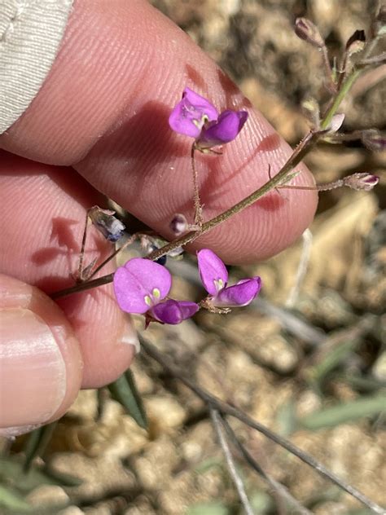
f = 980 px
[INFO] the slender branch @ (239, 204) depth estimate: 4.4 inches.
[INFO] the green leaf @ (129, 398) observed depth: 5.8 inches.
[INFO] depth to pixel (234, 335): 7.7 inches.
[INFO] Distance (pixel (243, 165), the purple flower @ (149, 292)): 1.0 inches.
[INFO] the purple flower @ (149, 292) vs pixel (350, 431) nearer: The purple flower @ (149, 292).
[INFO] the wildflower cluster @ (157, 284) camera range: 4.7 inches.
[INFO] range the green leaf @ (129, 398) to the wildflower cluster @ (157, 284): 1.4 inches.
